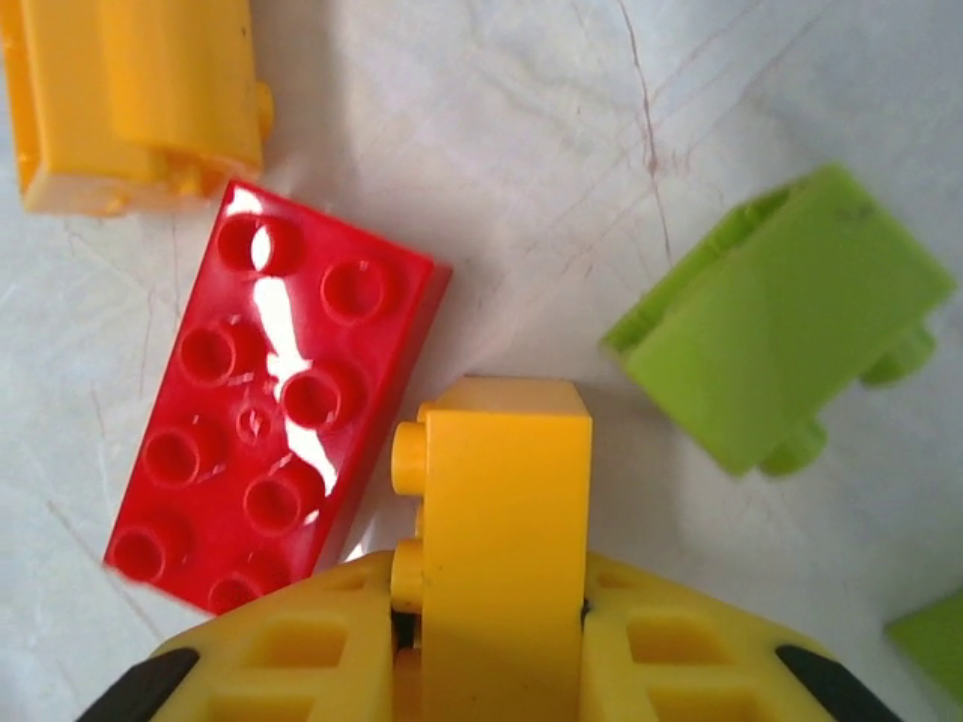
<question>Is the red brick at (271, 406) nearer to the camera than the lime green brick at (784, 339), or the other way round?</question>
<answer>the lime green brick</answer>
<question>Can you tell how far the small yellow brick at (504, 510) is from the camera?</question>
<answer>6.7 cm</answer>
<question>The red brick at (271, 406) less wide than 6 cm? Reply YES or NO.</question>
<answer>YES</answer>
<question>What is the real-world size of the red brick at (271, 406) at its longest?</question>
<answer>6.3 cm</answer>
